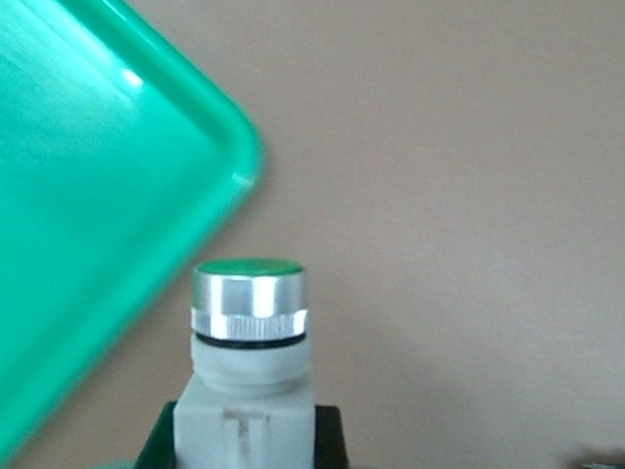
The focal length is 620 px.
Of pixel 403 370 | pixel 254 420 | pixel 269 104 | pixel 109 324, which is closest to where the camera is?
pixel 254 420

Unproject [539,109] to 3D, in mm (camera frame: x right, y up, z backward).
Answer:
(123, 68, -341)

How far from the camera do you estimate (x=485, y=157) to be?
1.119ft

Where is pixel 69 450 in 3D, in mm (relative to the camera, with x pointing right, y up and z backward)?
(-135, -120, -338)

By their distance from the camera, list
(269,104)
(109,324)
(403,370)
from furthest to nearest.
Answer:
(403,370) > (269,104) > (109,324)

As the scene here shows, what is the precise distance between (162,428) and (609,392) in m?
0.309

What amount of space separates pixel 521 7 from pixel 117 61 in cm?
21.5

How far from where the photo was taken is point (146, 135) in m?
0.319

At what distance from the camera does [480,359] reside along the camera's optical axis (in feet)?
1.168

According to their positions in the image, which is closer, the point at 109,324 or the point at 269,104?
the point at 109,324

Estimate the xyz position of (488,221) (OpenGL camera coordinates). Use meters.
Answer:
(0.097, 0.007, -0.346)

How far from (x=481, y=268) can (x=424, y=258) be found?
1.32 inches

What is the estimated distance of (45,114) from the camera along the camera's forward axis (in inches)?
12.30

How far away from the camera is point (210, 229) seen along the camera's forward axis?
1.015ft

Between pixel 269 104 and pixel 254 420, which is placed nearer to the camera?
pixel 254 420

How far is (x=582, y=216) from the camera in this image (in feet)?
1.153

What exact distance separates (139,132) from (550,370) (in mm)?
266

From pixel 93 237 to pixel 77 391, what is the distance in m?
0.086

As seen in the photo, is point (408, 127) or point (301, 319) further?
point (408, 127)

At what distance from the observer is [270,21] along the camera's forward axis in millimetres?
319

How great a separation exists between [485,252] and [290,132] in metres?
0.127

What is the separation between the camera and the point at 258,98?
324 millimetres

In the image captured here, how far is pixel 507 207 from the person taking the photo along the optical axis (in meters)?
0.346
